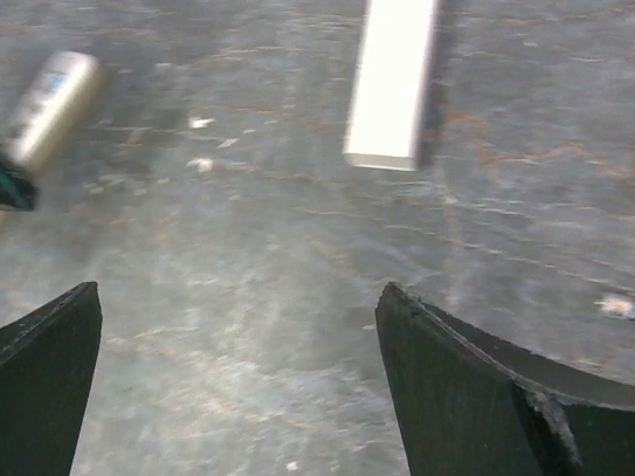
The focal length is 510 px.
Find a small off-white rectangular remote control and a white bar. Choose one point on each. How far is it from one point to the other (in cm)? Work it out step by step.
Small off-white rectangular remote control: at (52, 110), depth ≈ 24.2 cm
White bar: at (397, 48), depth ≈ 22.4 cm
Difference across the image ≈ 16.2 cm
Depth difference = 24.2 − 22.4 = 1.8 cm
Straight-line distance = √(difference across the image² + depth difference²) = √(16.2² + 1.8²) = 16.3 cm
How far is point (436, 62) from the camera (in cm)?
24.1
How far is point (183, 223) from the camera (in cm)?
27.9
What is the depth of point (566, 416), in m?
0.06
